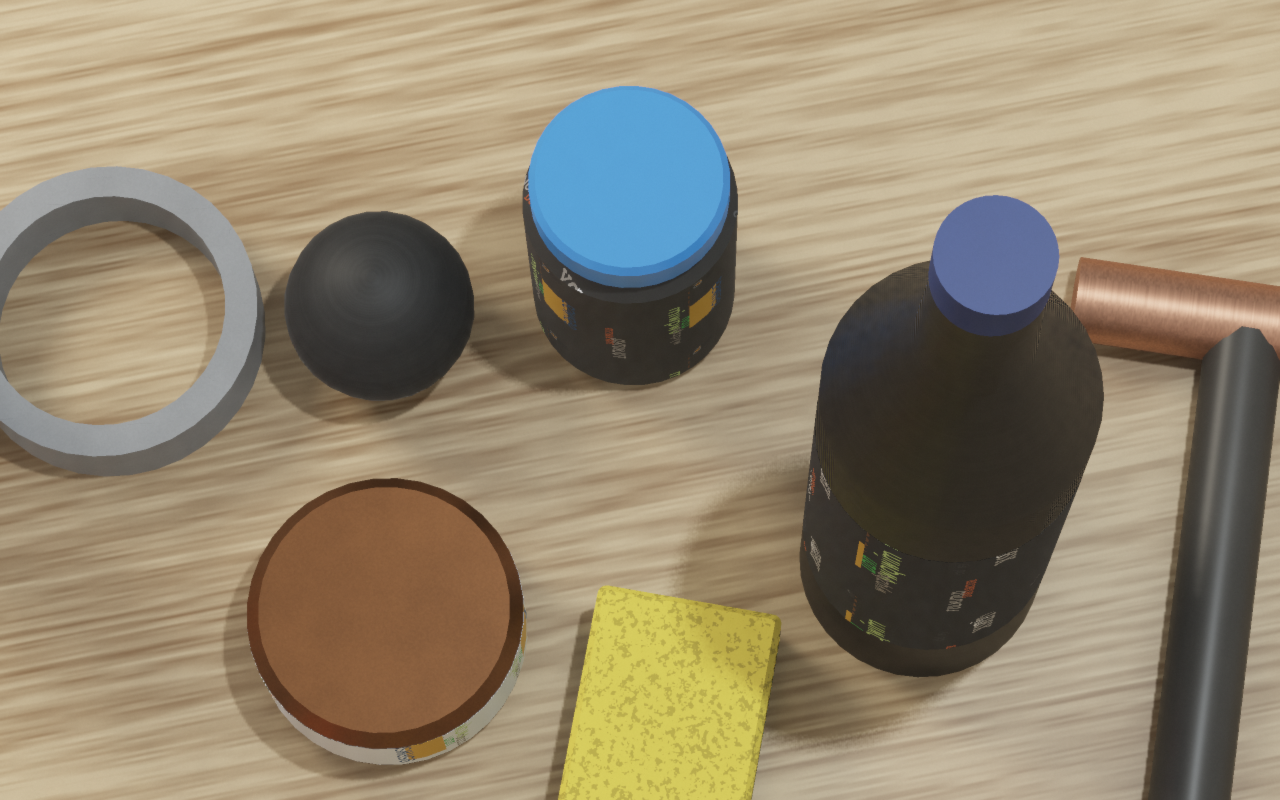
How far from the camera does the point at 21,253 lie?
1.185 m

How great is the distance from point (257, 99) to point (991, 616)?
306 millimetres

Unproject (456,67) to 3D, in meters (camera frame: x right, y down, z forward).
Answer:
(-0.060, -0.109, 1.212)

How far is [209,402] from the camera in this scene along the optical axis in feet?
3.793

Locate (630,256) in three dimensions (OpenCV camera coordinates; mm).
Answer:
(-3, -42, 1076)

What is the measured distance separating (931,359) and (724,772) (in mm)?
235

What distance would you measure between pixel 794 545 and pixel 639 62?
0.561 ft

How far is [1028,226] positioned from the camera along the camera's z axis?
877 mm

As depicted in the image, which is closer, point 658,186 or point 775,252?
point 658,186

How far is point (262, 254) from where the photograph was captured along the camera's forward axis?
3.921 feet

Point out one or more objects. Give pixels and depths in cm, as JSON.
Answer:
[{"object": "jar", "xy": [631, 235], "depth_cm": 107.8}, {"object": "can", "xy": [387, 621], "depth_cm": 112.4}]

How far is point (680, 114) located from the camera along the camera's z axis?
3.571 ft

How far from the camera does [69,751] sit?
3.772ft

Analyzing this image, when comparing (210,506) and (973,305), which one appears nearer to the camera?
(973,305)

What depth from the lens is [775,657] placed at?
1.130m

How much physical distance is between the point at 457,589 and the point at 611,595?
4.8 cm

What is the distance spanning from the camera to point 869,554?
1.031 meters

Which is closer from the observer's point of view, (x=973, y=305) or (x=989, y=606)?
(x=973, y=305)
